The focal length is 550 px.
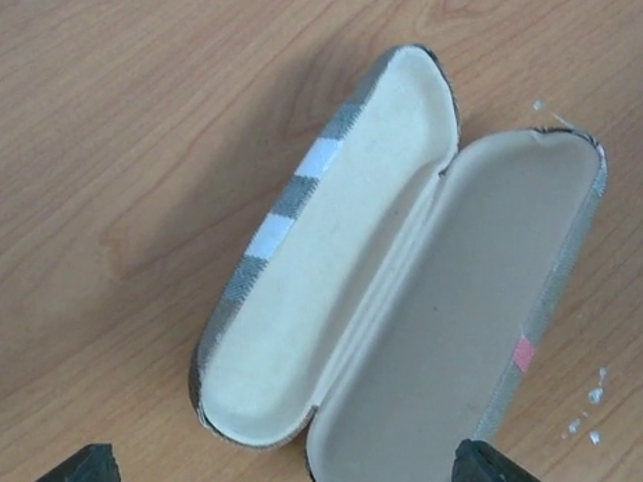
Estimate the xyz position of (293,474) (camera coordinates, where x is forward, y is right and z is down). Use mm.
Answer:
(198, -10, 88)

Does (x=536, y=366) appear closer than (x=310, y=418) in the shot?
No

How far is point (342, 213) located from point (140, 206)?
8.3cm

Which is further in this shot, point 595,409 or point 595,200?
point 595,409

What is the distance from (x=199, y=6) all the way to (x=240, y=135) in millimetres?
68

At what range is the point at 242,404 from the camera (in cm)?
18.4

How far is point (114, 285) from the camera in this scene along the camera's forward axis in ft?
0.687

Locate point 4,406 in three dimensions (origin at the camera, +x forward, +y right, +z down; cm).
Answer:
(19.0, -11.9, 6.2)

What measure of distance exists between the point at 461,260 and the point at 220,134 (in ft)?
0.371

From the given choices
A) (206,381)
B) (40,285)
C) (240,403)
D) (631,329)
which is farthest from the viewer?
(631,329)

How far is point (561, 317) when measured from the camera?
0.762 ft

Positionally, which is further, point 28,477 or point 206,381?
point 28,477

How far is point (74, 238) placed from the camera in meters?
0.213

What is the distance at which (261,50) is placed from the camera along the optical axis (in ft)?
0.820

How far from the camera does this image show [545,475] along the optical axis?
0.694 feet

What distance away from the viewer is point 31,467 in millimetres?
185

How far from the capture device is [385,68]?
0.642 feet

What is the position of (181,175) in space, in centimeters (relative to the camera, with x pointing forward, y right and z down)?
(22.7, -5.9, -2.7)

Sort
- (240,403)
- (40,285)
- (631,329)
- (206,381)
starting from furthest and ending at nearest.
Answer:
(631,329)
(40,285)
(240,403)
(206,381)

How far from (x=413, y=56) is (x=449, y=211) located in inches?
2.43

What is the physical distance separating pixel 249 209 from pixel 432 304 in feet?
0.274

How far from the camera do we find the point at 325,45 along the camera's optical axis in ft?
0.838

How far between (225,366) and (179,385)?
0.041 meters
